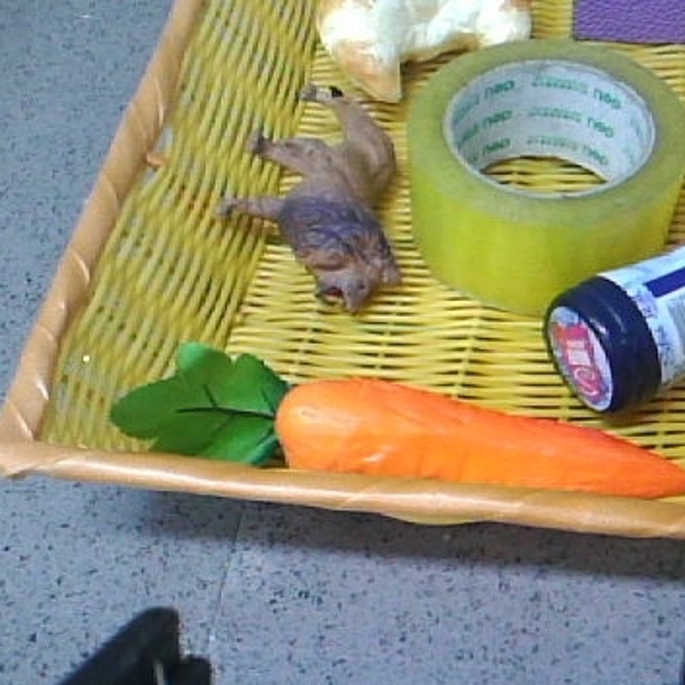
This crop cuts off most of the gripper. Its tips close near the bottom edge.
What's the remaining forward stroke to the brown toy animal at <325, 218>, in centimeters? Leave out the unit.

27.7

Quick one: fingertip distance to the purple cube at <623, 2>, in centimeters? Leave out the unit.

41.0

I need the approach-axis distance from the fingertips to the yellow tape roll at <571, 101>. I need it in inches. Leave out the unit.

12.9

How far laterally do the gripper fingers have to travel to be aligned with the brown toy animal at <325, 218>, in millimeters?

left: 43

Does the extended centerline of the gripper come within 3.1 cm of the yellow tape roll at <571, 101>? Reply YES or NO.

NO

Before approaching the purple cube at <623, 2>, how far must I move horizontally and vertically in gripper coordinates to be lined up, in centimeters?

right: 8.9 and up: 9.0

